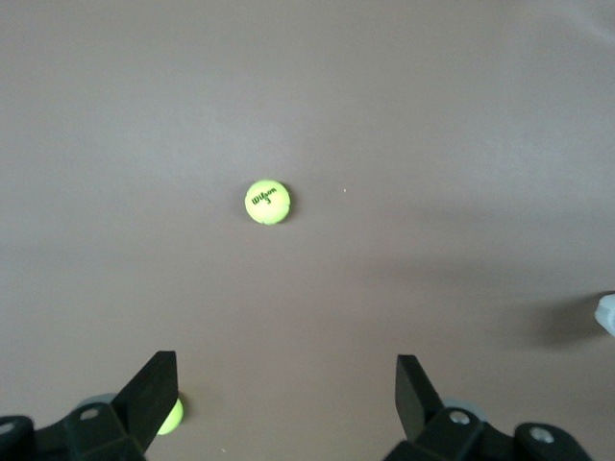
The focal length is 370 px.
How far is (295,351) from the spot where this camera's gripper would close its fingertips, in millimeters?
513

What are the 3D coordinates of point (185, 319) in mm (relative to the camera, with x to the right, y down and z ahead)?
(-221, 151, 660)

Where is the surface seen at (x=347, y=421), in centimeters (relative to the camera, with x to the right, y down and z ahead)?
(6.7, 33.7, 66.9)

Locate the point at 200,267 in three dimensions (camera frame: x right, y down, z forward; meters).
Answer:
(-0.190, 0.057, 0.644)

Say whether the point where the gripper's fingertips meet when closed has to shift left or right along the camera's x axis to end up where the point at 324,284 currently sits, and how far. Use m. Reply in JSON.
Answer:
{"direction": "right", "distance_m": 0.034}

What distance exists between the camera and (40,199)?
2.110 ft

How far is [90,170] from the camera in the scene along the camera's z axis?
63.1cm

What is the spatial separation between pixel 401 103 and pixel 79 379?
75.6 cm

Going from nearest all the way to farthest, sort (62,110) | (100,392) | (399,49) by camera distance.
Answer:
(399,49), (62,110), (100,392)

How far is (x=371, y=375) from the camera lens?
65.3cm

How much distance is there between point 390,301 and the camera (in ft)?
2.07

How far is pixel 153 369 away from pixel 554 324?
0.68 metres

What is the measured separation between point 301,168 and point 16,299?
571 mm

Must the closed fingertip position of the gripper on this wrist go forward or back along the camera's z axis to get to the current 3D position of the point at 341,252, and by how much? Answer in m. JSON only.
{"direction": "forward", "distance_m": 0.460}

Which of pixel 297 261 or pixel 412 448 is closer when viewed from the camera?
pixel 412 448

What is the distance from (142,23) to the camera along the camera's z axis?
59.0cm

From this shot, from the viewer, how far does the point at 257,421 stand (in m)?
0.68

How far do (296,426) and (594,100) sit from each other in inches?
28.80

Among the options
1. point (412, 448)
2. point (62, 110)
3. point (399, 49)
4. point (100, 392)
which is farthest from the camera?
point (100, 392)

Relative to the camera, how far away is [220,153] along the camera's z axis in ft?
2.01

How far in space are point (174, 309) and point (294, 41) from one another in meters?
0.49

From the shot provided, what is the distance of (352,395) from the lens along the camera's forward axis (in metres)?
0.66

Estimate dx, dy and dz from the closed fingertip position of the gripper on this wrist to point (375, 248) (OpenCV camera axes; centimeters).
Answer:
(11.8, -4.0, 45.6)

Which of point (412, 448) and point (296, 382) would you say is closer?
point (412, 448)

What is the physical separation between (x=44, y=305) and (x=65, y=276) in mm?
73

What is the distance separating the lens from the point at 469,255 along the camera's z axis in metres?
0.61

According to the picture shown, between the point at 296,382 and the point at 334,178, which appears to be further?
the point at 296,382
